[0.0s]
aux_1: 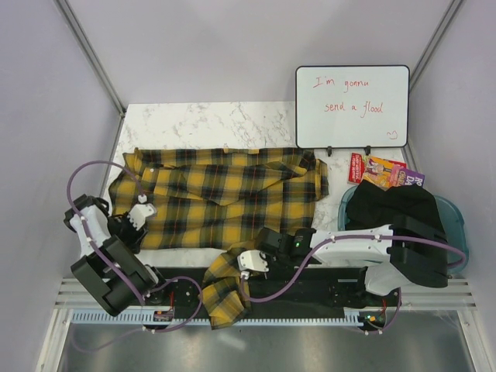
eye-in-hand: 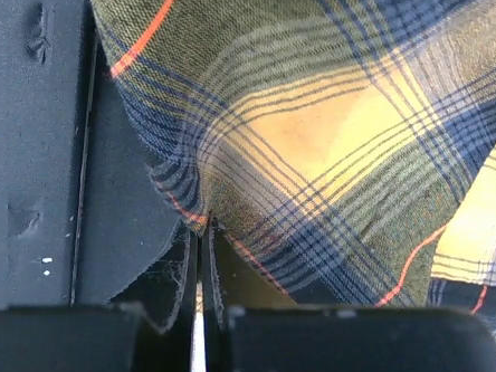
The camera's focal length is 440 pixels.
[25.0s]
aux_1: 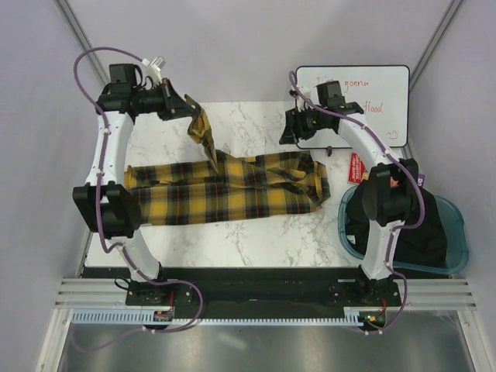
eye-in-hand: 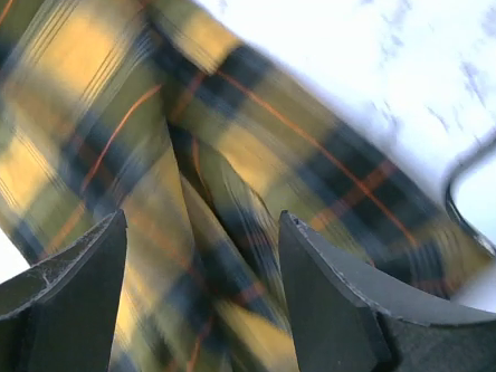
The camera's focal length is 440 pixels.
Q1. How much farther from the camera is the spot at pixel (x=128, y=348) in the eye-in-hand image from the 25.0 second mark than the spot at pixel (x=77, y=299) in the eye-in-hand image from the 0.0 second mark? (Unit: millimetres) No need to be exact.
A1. 151

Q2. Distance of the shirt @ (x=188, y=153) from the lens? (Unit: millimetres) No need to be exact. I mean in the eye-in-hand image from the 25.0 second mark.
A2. 305

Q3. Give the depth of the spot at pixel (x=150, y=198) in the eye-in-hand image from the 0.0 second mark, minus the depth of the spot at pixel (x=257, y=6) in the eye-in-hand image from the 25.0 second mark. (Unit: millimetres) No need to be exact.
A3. -160

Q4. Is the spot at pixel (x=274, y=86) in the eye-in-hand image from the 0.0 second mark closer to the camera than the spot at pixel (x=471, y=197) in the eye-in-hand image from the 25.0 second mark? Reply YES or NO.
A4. YES

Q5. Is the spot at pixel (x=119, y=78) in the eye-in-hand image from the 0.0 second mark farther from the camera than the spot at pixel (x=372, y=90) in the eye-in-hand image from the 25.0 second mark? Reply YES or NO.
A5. NO

